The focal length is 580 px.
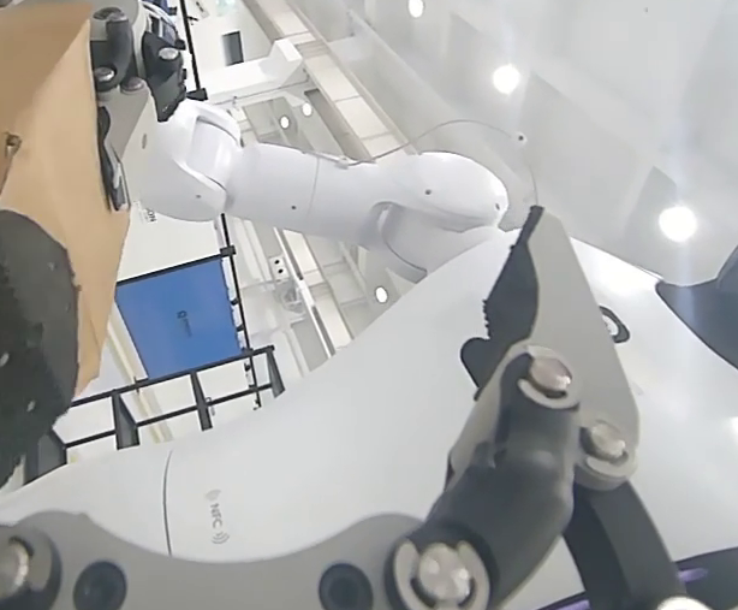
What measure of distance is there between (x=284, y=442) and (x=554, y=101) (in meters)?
4.96

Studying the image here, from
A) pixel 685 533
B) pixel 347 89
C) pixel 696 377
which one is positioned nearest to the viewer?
pixel 685 533

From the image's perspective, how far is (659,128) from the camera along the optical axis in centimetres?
432.0

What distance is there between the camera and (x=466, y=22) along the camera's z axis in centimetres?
513.0

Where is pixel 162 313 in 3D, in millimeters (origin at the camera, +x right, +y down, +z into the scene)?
(-1340, 83, 3716)

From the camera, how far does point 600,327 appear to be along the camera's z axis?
0.10 metres

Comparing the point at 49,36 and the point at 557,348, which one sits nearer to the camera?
the point at 557,348

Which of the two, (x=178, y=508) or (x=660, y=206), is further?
(x=660, y=206)

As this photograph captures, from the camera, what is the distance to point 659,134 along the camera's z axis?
4.33 metres

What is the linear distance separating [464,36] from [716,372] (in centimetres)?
542.6

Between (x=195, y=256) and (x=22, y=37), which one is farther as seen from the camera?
(x=195, y=256)

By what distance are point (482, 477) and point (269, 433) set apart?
421 millimetres

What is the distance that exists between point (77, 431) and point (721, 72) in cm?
430.9

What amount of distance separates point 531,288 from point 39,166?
0.11 m

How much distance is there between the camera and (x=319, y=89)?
249.63 inches

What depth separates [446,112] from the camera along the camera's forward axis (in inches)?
226.12

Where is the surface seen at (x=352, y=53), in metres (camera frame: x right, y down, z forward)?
(-0.119, -2.837, 6.342)

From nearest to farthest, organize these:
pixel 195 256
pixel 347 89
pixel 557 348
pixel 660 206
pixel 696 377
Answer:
pixel 557 348, pixel 696 377, pixel 195 256, pixel 660 206, pixel 347 89

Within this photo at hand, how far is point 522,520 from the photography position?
7.2cm

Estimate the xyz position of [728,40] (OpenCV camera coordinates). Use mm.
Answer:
(2221, -1616, 3757)

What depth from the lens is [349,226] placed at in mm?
621

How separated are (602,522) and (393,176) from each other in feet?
1.80

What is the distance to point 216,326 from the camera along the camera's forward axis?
12.605ft
